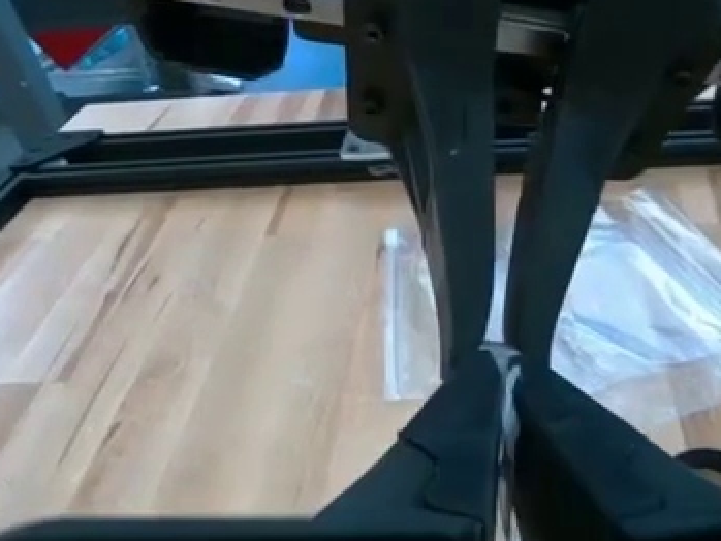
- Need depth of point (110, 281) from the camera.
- 505 mm
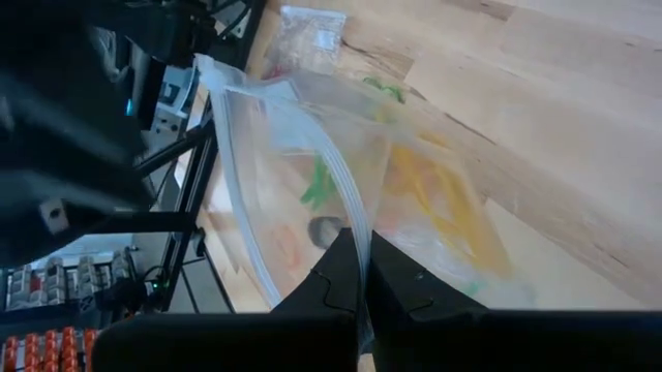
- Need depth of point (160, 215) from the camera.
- 675 mm
